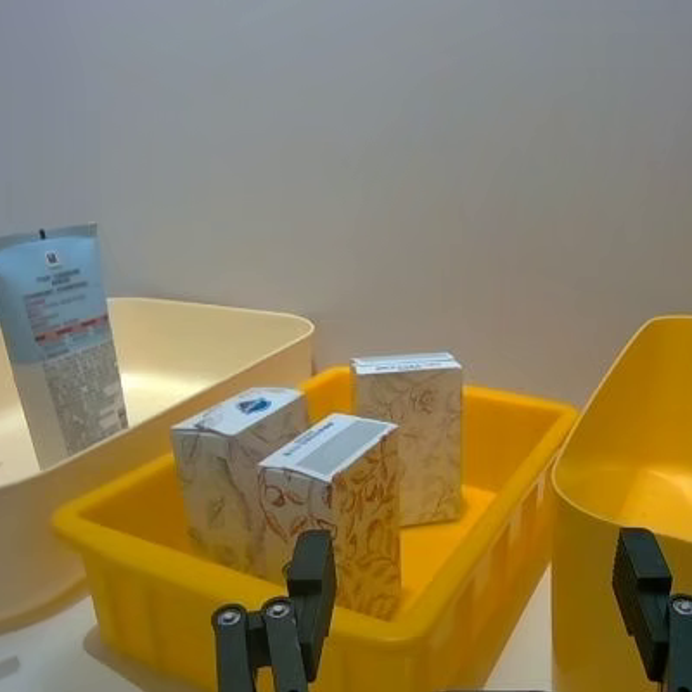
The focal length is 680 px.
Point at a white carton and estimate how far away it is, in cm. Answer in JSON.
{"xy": [407, 390], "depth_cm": 38.3}
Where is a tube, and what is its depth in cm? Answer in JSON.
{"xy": [45, 272], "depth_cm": 35.6}
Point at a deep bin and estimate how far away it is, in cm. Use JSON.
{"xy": [473, 570], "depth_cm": 26.7}
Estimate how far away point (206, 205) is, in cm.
57.8
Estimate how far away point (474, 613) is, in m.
0.292
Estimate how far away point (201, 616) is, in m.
0.267
